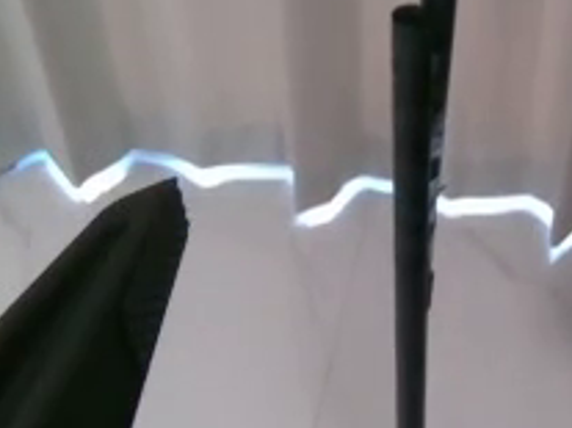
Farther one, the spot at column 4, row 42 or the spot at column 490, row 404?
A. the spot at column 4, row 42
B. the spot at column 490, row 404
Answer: A
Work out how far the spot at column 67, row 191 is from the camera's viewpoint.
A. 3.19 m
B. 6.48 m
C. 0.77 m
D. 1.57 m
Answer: D
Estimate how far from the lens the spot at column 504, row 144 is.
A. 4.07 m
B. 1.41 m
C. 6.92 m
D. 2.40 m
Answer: B
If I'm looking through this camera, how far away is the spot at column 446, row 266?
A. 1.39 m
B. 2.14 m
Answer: A
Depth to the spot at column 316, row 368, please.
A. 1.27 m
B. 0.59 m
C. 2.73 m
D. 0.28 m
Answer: A
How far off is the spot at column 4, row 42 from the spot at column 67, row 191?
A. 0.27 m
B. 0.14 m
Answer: A
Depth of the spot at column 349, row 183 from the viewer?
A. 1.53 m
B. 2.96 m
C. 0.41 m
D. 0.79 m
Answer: A
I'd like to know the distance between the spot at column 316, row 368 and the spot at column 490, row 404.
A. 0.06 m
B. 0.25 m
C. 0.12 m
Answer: B
